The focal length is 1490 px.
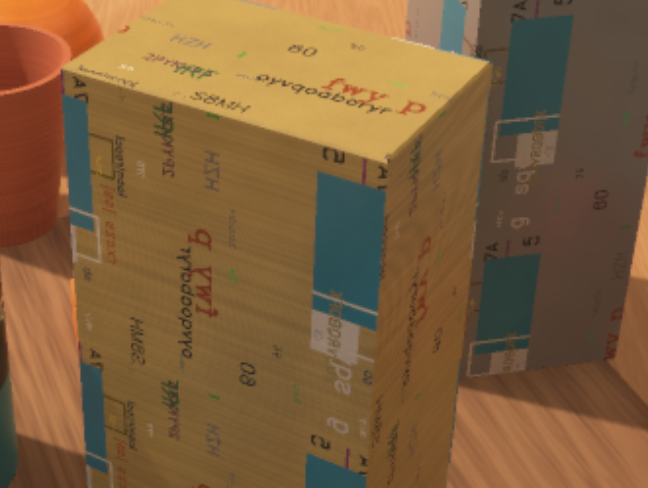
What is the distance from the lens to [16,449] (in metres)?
0.508

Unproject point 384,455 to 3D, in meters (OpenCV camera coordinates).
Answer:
(0.017, 0.059, 0.421)

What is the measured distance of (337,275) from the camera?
38.3cm

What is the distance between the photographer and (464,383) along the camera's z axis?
1.865 ft

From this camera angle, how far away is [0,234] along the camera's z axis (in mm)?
629

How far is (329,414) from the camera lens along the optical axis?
1.338ft

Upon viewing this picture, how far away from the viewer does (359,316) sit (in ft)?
1.265

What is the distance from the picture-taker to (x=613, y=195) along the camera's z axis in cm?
54.0

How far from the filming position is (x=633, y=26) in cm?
50.4

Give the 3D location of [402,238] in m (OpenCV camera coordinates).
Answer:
(0.020, -0.001, 0.382)
